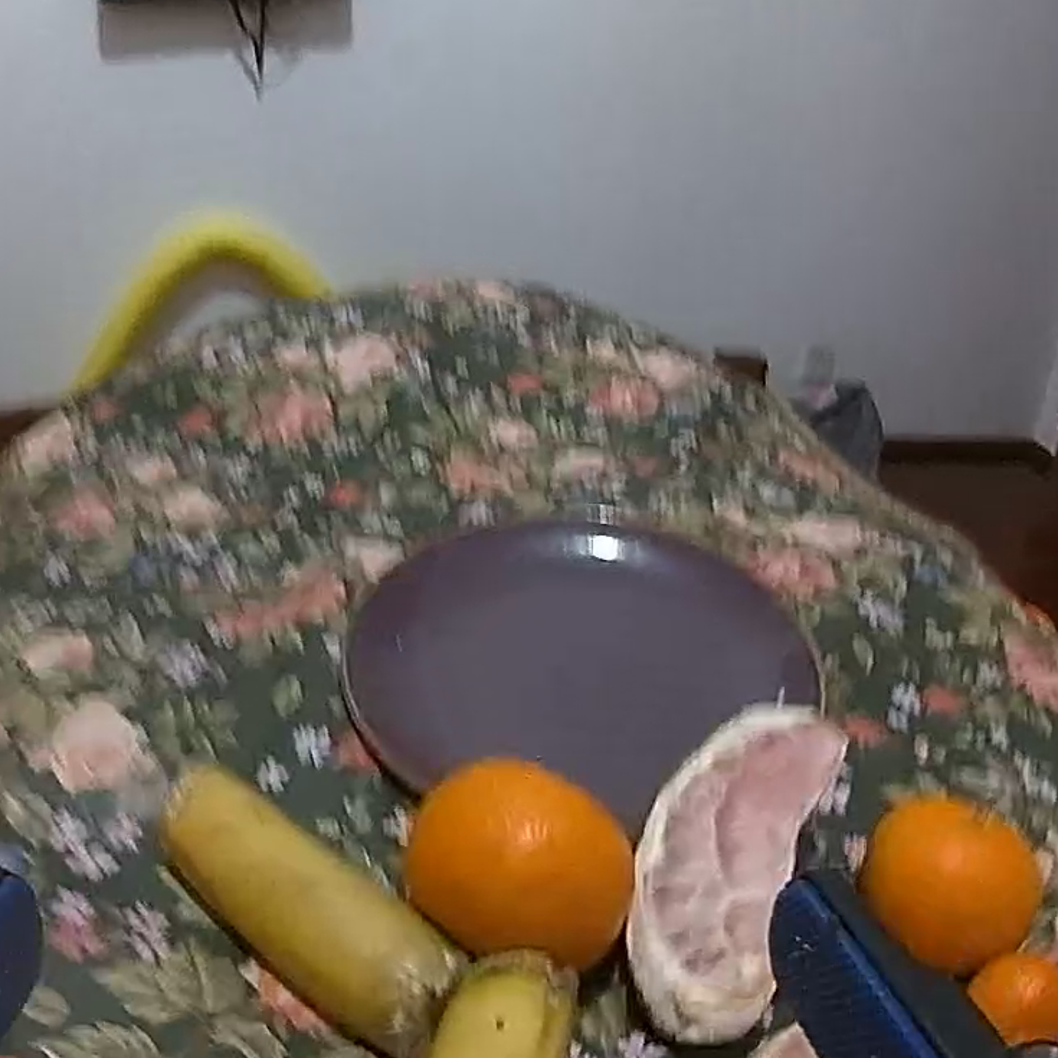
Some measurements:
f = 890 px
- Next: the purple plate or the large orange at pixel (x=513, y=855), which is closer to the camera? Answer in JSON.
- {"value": "large orange"}
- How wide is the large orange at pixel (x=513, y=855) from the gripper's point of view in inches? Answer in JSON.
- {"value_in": 2.5}
